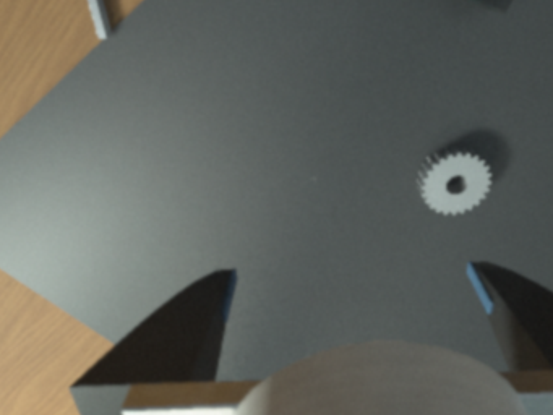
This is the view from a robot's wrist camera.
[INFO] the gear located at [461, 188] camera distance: 191 millimetres
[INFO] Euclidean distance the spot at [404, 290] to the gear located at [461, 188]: 72 millimetres
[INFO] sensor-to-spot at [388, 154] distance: 190 millimetres
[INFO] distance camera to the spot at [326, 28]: 162 millimetres
